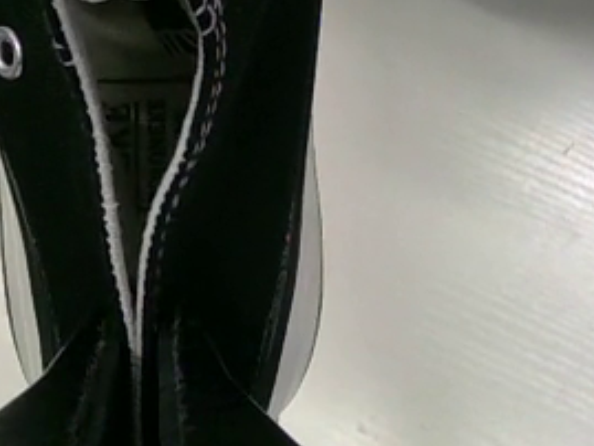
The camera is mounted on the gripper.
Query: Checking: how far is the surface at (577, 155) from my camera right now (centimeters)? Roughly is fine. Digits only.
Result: 37
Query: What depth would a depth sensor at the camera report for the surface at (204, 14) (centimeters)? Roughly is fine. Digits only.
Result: 12
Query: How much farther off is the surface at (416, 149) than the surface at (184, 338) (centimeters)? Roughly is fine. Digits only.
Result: 25
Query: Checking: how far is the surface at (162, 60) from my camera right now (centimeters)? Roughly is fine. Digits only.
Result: 13
